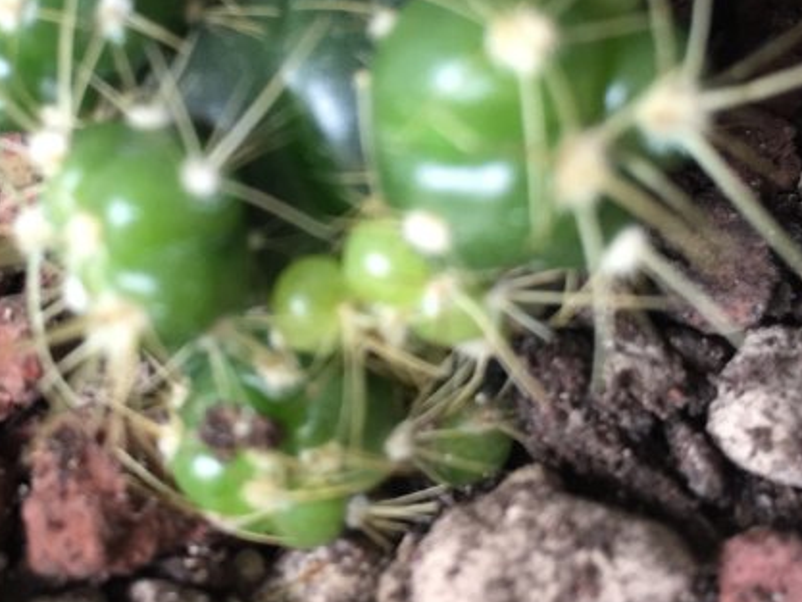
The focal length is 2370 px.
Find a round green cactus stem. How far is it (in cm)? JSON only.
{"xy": [43, 4], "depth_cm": 10.6}
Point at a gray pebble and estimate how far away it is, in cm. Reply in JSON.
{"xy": [539, 572], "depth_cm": 10.6}
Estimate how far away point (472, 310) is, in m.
0.100
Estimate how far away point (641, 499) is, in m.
0.112
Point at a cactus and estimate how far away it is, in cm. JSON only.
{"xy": [406, 174], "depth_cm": 9.7}
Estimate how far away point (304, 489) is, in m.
0.106
